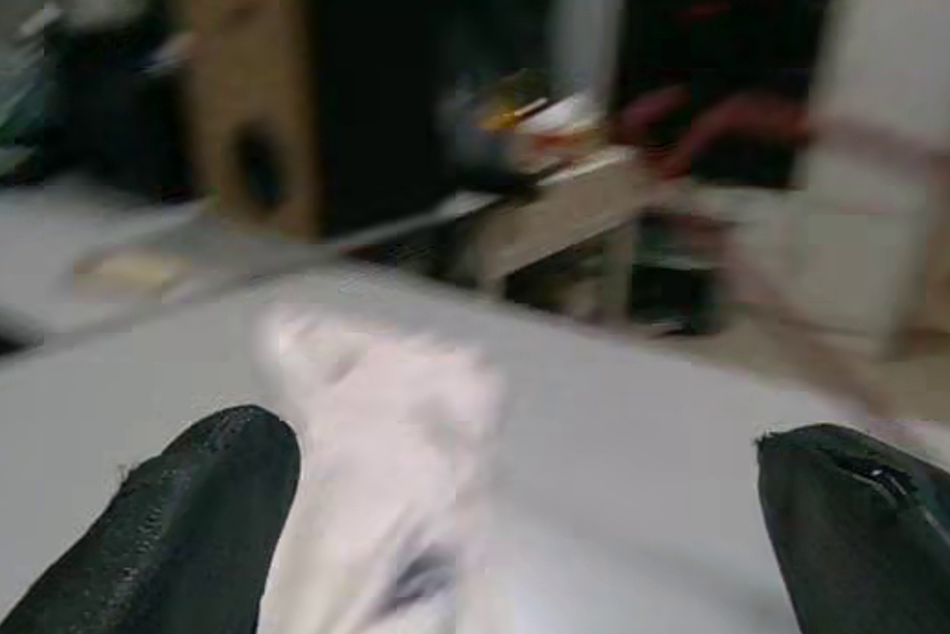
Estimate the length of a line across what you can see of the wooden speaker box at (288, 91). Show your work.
Physical size ≈ 30.6 cm
Edges: (188, 98), (435, 83)
Size in the image = √((435 - 188)² + (98 - 83)²) = 247 px
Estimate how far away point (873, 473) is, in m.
0.077
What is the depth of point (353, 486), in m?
0.415
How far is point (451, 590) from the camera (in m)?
0.355
